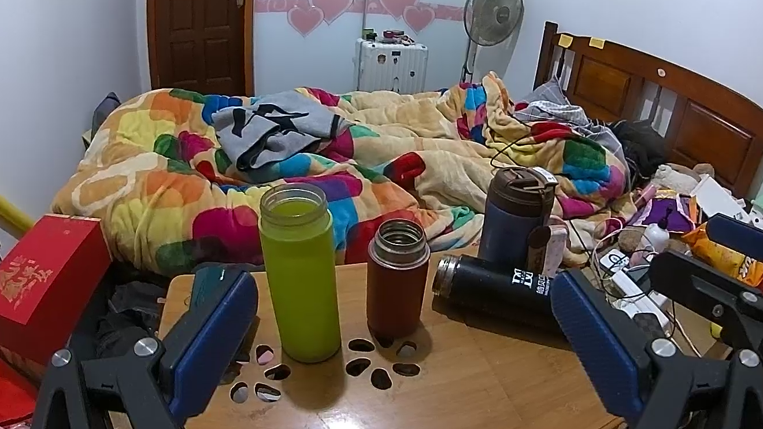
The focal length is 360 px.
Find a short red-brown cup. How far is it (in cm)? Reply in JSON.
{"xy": [397, 277], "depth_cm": 31.9}
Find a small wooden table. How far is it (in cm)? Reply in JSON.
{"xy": [406, 422], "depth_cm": 26.9}
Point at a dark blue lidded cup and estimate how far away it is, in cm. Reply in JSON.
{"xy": [511, 222], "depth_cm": 39.6}
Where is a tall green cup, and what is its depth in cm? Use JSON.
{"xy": [298, 271], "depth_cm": 26.5}
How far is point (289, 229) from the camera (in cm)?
25.4
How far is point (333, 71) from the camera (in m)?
2.21
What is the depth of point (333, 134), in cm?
89.9
